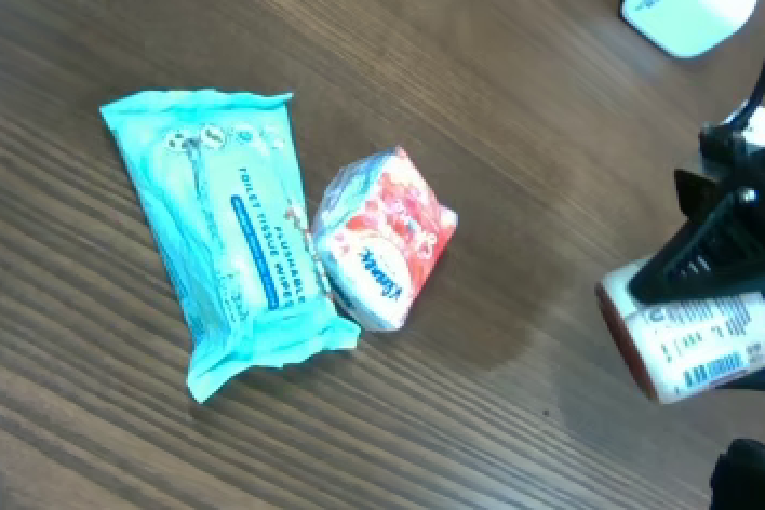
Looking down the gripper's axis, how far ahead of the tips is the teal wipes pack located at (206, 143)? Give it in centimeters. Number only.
20.1
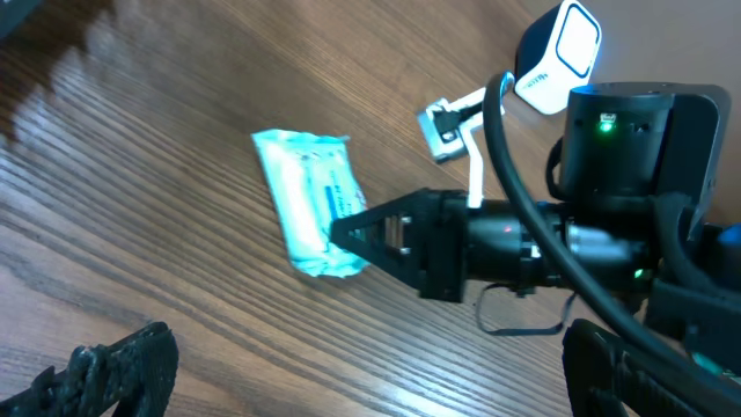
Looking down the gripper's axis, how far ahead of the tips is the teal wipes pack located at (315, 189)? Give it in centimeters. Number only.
19.1
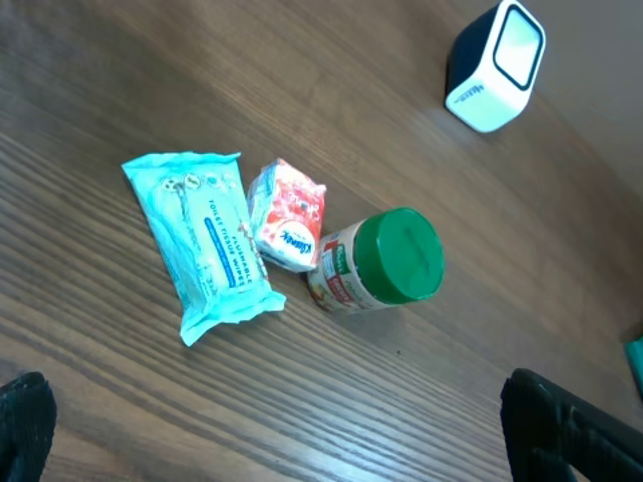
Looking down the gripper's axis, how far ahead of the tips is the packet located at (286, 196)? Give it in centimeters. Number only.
23.0
